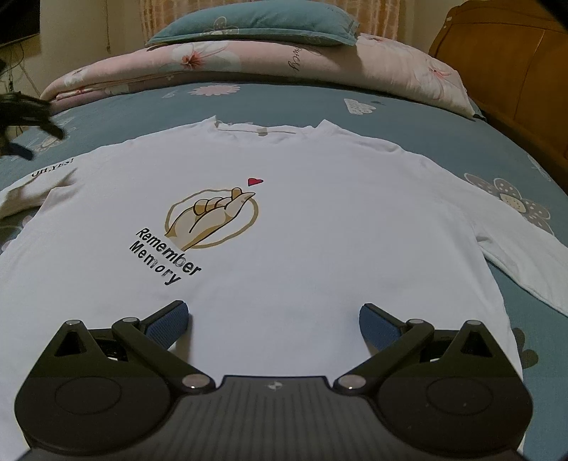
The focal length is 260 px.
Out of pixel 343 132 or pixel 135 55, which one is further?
pixel 135 55

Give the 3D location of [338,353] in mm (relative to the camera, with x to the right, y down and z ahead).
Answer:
(33, 58, 130)

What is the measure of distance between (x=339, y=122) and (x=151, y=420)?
0.458 meters

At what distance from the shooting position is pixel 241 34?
627mm

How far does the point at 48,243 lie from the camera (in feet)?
0.624

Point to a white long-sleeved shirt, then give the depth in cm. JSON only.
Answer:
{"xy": [302, 220], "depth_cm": 20.8}

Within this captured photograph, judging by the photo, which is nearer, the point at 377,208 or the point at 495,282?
the point at 495,282

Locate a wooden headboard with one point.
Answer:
(507, 67)

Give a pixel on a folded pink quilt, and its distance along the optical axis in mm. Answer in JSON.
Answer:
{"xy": [248, 67], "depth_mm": 670}

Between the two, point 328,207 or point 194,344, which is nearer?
point 194,344

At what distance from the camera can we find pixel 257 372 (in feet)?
0.403

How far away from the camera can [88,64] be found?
4.847 feet

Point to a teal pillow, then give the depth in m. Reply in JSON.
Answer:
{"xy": [256, 21], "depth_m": 0.593}

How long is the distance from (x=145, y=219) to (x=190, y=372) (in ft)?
0.613

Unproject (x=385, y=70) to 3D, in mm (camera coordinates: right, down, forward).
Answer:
(324, -513, 606)

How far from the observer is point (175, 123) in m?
0.414

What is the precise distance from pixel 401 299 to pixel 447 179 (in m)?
0.214

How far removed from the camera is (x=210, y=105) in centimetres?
50.1

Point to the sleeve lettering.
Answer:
[51,170]

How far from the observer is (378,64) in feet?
1.990

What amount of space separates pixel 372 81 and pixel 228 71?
44.3cm

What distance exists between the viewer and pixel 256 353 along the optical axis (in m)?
0.131
